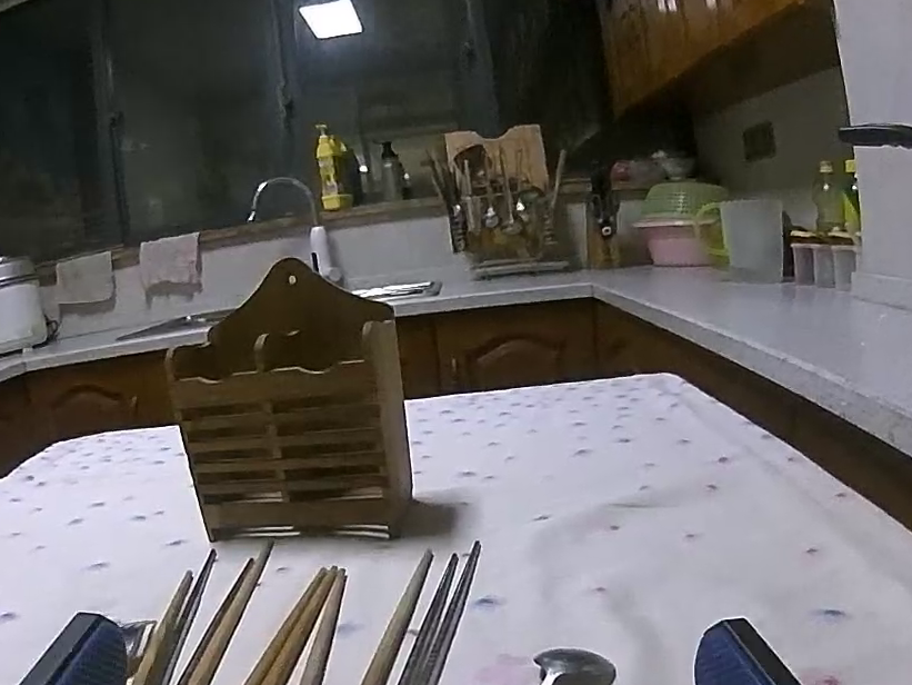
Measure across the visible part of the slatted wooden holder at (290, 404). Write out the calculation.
True span ≈ 18.5 cm
Edge pixels: (273, 268), (301, 532)
Span in the image = √((301 − 273)² + (532 − 268)²) = 265 px
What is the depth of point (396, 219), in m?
1.939
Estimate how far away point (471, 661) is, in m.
0.293
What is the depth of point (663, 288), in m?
1.190
